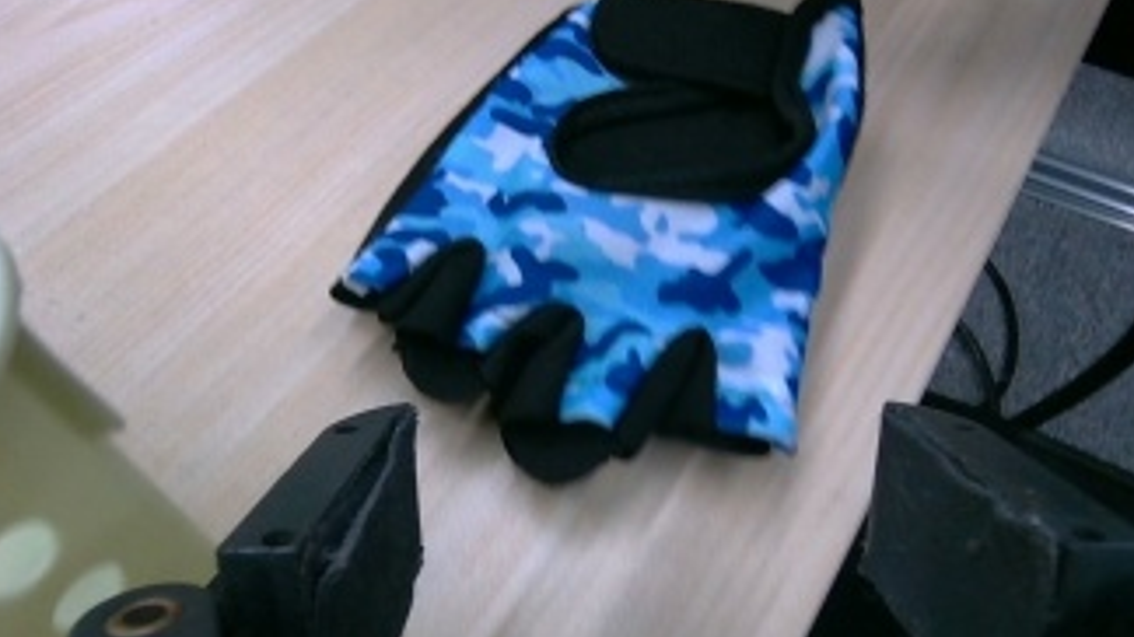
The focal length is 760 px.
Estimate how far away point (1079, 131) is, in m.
1.143
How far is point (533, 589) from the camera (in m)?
0.135
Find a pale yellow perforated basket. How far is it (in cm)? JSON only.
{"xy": [8, 519], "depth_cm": 7.7}
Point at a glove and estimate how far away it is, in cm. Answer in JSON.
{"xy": [586, 267], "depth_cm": 14.2}
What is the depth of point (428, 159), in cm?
16.5
